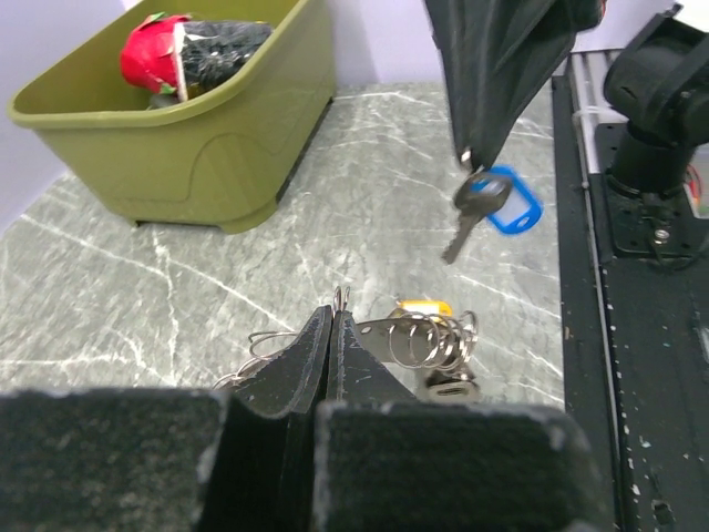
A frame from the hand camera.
camera to the spot at (103, 154) longer than camera to the spot at (545, 119)? (Y/N) N
What's the straight distance from the spot at (44, 366) over to the spot at (656, 196)? approximately 62.0 centimeters
What's the distance from my viewpoint to the spot at (19, 321)? approximately 47.5 centimeters
Which is farther out, the spot at (675, 40) or the spot at (324, 251)? the spot at (324, 251)
Are the camera and the spot at (656, 196) separated by more than 28 centimeters? (Y/N) Y
please estimate depth for the spot at (44, 366) approximately 42.8 centimeters
Determine the distance from the spot at (103, 154) to the spot at (675, 40). approximately 50.7 centimeters
The spot at (545, 119) and the spot at (324, 251): distance? approximately 33.2 centimeters
